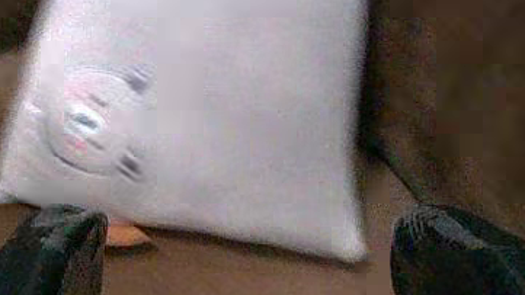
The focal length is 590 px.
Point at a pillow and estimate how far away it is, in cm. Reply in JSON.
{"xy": [189, 92], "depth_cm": 39.8}
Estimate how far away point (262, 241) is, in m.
0.434
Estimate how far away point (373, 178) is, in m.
0.499
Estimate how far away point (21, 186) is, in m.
0.445
